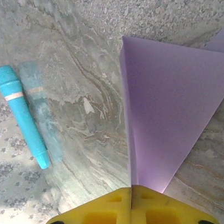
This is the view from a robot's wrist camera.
1. Horizontal alignment with the marker at (21,116) requires moving which way, left or right?
left
2. what is distance of the marker at (21,116) to the camera
~0.458 metres
